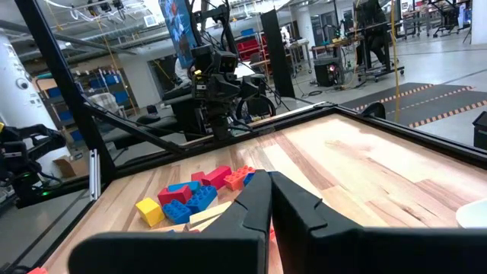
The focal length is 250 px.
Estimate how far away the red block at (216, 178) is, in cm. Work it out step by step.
Actual size ≈ 6.3 cm
Edges: (206, 185), (231, 170)
Size in pixels = √((231 − 206)² + (185 − 170)²) = 29 px
Distance from the camera = focal length × actual size ÷ size in pixels = 250 × 6.3 ÷ 29 = 54.3 cm
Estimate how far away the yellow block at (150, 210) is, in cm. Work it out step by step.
Actual size ≈ 3.5 cm
Edges: (142, 216), (159, 205)
Size in pixels = √((159 − 142)² + (216 − 205)²) = 20 px
Distance from the camera = focal length × actual size ÷ size in pixels = 250 × 3.5 ÷ 20 = 43.8 cm
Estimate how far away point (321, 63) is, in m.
4.924
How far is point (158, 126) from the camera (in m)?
1.117
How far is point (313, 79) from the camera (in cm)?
545.0
